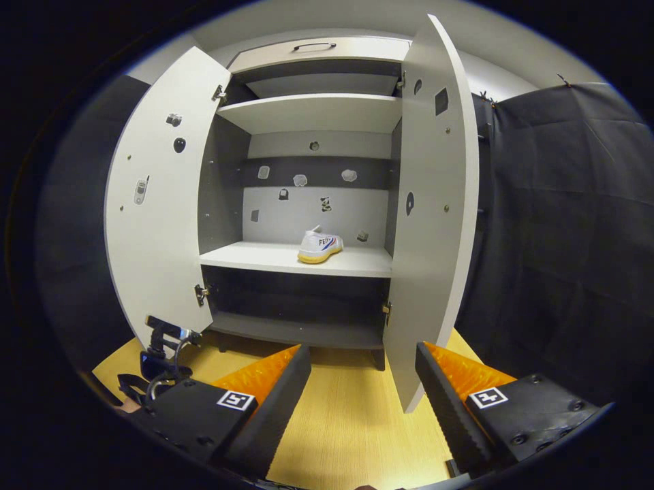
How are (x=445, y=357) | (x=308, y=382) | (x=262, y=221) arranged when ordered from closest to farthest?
(x=445, y=357), (x=308, y=382), (x=262, y=221)

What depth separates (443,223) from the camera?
20.5 centimetres

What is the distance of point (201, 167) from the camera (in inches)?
17.71

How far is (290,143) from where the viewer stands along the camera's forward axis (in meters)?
0.67

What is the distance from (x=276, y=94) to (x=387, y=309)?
0.86 metres

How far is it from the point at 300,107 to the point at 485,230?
3.463ft

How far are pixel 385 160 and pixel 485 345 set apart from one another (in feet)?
3.66

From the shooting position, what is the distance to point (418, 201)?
28.9 cm

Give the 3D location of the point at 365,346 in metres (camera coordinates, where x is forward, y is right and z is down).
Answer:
(0.453, 0.083, 0.269)

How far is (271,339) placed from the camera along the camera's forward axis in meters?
0.48

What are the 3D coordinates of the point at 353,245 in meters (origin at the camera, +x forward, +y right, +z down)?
(0.722, 0.087, 0.001)

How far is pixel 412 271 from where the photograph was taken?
11.89 inches

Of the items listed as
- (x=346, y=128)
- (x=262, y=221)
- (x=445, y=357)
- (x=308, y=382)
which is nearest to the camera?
(x=445, y=357)

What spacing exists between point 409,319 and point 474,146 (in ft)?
0.91

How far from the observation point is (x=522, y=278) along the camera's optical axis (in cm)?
65.0

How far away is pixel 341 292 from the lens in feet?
2.43

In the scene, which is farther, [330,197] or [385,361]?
[330,197]

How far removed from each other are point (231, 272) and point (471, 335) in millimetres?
1223

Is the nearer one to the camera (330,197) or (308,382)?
(308,382)

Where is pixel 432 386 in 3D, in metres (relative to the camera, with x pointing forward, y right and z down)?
(0.084, 0.054, 0.089)

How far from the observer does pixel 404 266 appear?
35.0 centimetres

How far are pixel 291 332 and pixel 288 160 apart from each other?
23.66 inches
